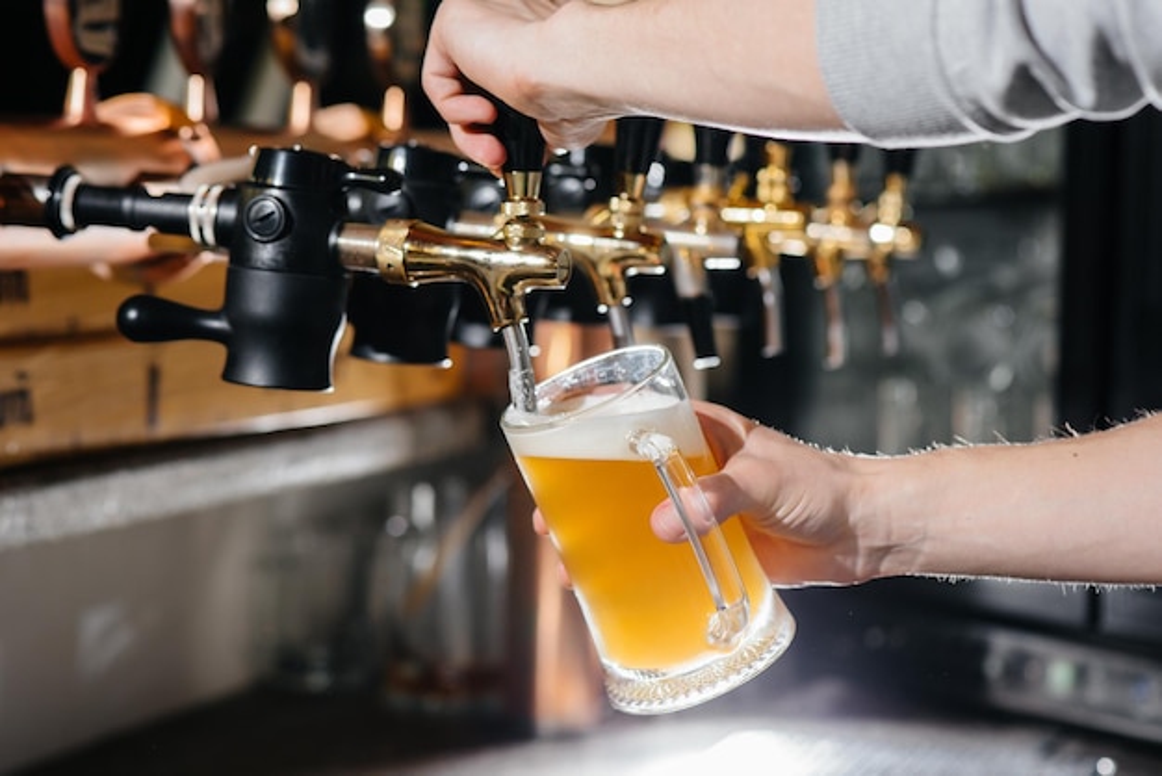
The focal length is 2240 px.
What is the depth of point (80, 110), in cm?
120.1
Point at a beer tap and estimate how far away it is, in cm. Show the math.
Location: (297, 260)
Edges: (52, 231), (565, 275)
Span in the image = sqrt((565 - 52)**2 + (275 - 231)**2) = 515 px
Real span ~ 22.6 cm
Distance from the camera = focal length * real span / span in the image = 2240 * 22.6 / 515 = 98.3 cm
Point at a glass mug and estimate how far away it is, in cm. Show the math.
Location: (617, 550)
Edges: (576, 364), (713, 695)
Span in the image = sqrt((713 - 576)**2 + (695 - 364)**2) = 358 px
Real span ~ 15.6 cm
Distance from the camera = focal length * real span / span in the image = 2240 * 15.6 / 358 = 97.6 cm
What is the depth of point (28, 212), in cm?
107.9
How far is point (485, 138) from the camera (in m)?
0.987
